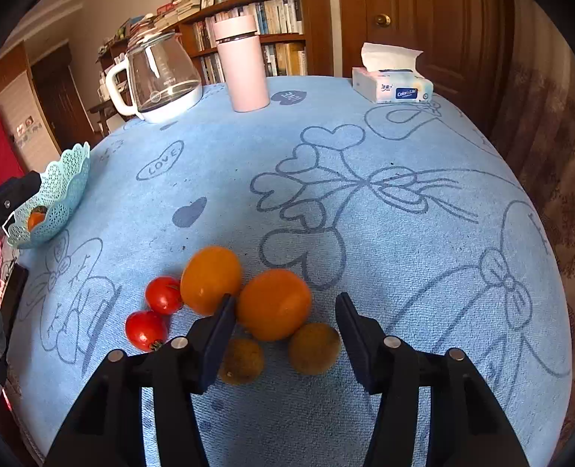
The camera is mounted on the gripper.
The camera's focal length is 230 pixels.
> Quick one: depth of the point at 299,373?
A. 23.7 cm
B. 10.8 cm
C. 52.0 cm
D. 113.9 cm
B
> camera to the point at 340,117 distance pls
A. 57.2 cm
B. 27.5 cm
B
> Give the depth of the point at 338,310 relative to the camera.
A. 10.8 cm
B. 5.3 cm
C. 7.6 cm
A
> Looking at this photo, what's the depth of the point at 104,204?
A. 13.7 cm
B. 22.3 cm
B
> Please tell me the depth of the point at 185,79 as seen from the camera.
A. 19.8 cm
B. 34.5 cm
C. 6.6 cm
D. 11.4 cm
B
> How far are the point at 299,373 and the point at 340,117 from each other?
A. 12.7 cm
B. 19.3 cm
C. 29.3 cm
D. 8.4 cm
C
